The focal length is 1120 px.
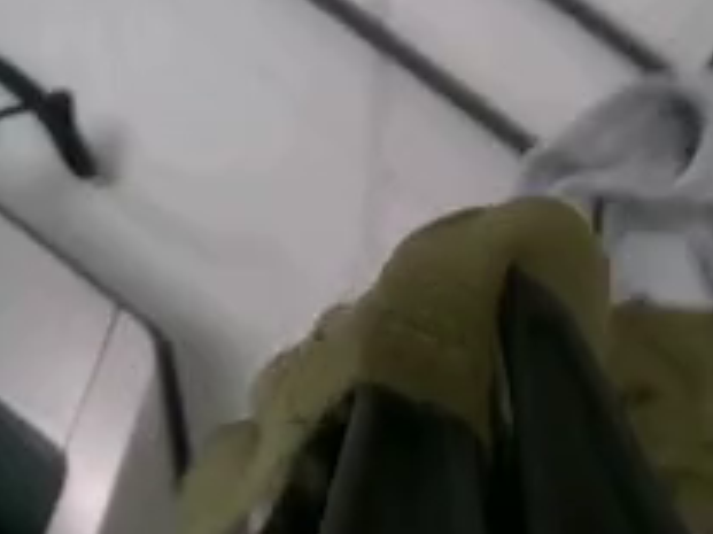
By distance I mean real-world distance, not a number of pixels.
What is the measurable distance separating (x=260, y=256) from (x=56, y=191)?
180 mm

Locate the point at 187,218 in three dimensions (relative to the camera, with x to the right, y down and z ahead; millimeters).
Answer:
(-145, -40, 962)

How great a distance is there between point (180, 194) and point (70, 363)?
0.329 m

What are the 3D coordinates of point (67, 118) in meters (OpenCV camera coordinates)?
(-0.212, -0.107, 0.825)

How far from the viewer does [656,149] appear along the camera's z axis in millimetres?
521

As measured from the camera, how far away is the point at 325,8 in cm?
102.4

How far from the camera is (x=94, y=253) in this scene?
3.090 ft

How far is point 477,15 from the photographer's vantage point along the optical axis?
1042 millimetres

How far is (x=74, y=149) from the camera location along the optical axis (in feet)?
2.809

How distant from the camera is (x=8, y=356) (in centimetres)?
65.6

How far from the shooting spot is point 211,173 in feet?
3.195

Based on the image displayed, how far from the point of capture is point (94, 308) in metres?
0.671

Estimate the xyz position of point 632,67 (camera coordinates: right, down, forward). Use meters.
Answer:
(0.257, -0.185, 1.045)

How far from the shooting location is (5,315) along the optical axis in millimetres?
662

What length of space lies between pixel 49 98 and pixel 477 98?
390 mm
